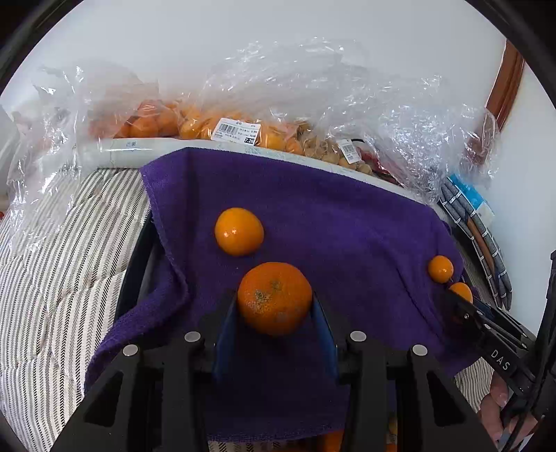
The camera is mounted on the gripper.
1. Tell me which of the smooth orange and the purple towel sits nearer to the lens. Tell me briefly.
The smooth orange, it seems.
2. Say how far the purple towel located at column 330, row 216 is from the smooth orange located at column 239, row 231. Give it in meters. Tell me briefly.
Around 0.108 meters, point to point.
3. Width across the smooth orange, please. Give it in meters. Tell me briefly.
It measures about 0.034 meters.
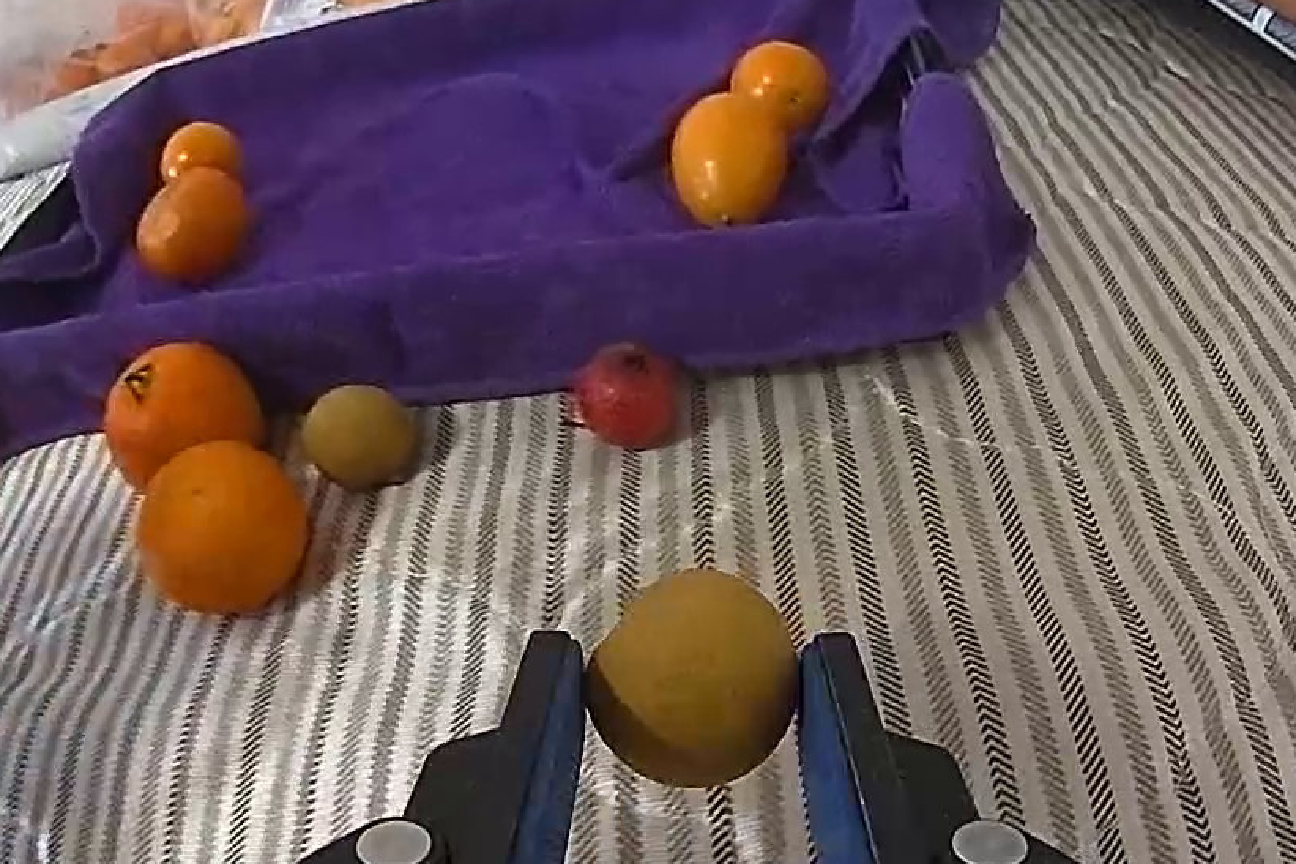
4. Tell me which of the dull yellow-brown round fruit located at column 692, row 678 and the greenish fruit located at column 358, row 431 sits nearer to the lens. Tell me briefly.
The dull yellow-brown round fruit, it seems.
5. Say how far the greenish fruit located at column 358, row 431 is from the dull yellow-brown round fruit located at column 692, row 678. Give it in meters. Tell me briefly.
Around 0.138 meters, point to point.
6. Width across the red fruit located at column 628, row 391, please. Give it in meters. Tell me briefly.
It measures about 0.026 meters.
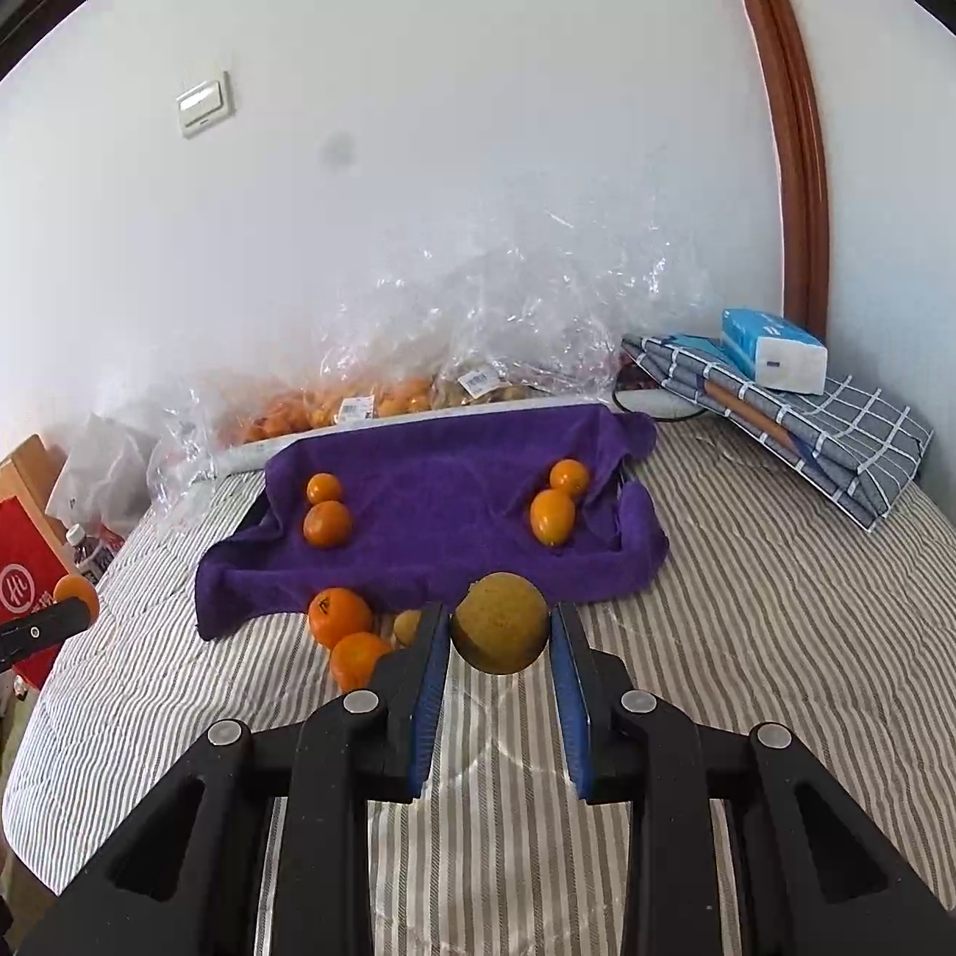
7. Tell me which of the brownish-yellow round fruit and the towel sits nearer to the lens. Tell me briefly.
The brownish-yellow round fruit, it seems.
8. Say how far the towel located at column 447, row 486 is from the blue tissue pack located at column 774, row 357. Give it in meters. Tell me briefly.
Around 0.354 meters, point to point.
